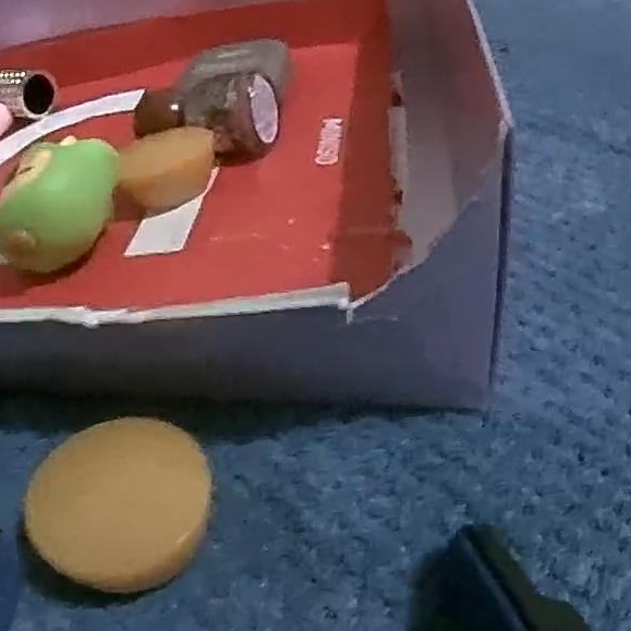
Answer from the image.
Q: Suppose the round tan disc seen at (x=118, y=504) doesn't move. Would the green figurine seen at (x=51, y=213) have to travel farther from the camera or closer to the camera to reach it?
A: closer
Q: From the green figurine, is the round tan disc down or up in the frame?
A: down
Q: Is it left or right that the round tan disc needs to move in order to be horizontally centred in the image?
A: right
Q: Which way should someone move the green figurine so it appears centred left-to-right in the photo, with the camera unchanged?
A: right
